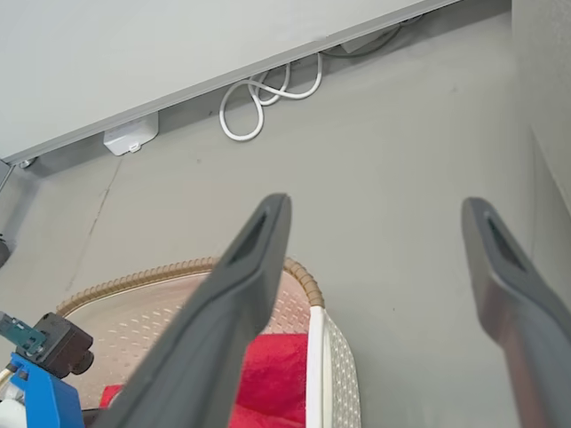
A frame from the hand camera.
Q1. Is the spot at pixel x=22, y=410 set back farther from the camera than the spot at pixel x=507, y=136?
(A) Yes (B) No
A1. (B)

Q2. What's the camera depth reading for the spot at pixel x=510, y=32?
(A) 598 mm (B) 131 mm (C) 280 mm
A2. (A)

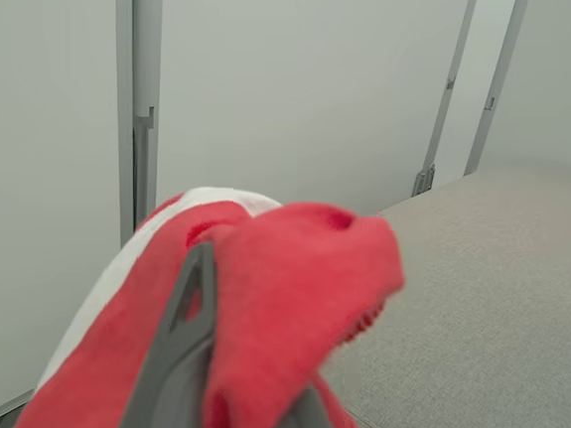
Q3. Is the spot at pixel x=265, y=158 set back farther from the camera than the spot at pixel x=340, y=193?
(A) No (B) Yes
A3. (A)

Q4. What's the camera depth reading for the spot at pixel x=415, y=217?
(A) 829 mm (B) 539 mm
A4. (A)

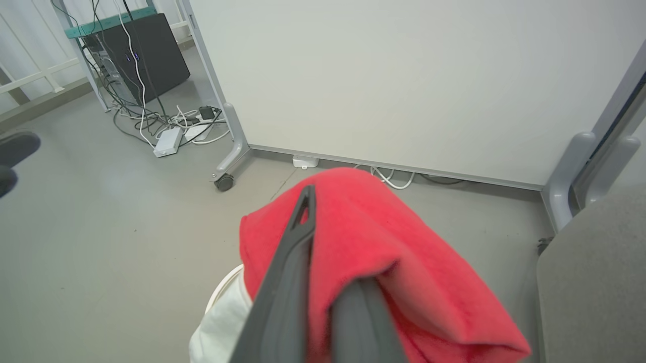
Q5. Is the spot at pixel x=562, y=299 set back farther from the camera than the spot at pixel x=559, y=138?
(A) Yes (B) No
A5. (B)

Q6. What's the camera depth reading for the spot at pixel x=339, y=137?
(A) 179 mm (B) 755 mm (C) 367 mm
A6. (B)

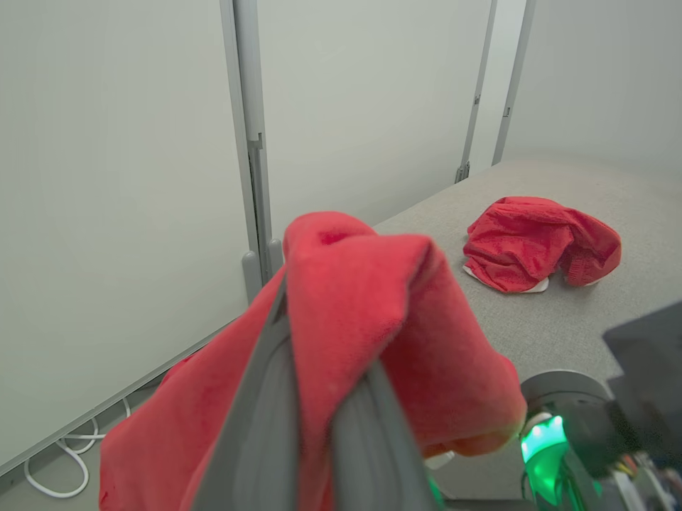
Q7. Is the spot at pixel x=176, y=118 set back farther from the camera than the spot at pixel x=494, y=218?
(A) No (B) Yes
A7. (B)

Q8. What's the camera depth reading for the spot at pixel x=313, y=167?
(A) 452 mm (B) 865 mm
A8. (B)

